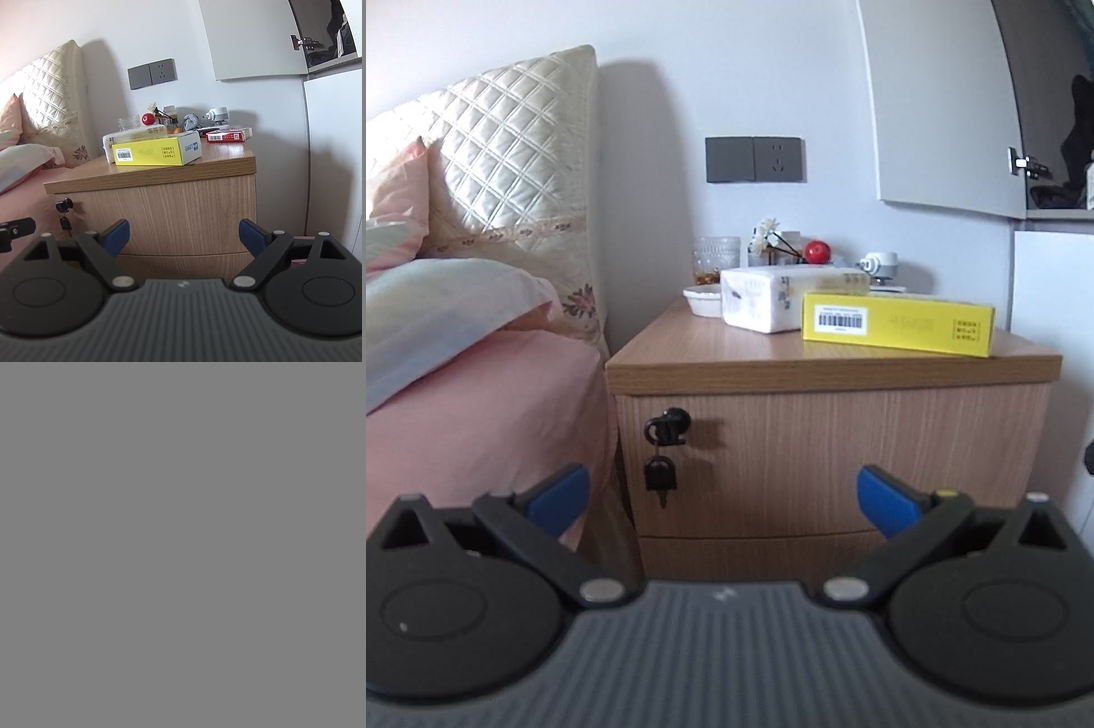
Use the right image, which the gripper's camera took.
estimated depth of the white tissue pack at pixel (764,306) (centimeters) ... 37
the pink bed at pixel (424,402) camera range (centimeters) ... 27
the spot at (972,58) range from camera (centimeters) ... 57
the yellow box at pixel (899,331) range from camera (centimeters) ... 31
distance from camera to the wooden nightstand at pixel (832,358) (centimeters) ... 30
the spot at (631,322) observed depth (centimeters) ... 75
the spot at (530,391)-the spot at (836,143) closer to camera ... spot at (530,391)
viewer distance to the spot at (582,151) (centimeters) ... 57
